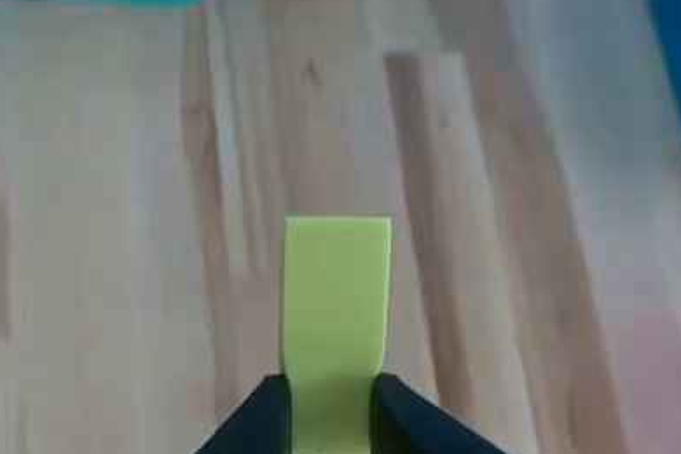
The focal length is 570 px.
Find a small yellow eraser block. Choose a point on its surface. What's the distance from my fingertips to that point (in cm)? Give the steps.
Where the fingertips would meet: pixel (335, 401), depth ≈ 10.9 cm
Small yellow eraser block: pixel (336, 339), depth ≈ 9.5 cm
Ahead = object depth - fingertip depth = 9.5 - 10.9 = -1.4 cm
Right of the fingertips ≈ -0.1 cm
Down from the fingertips ≈ -1.3 cm
Total distance = √(ahead² + right² + down²) = √((-1.4)² + (-0.1)² + (-1.3)²) = 1.9 cm
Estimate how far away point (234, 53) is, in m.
0.273
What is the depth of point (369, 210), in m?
0.264
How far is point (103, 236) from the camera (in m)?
0.244
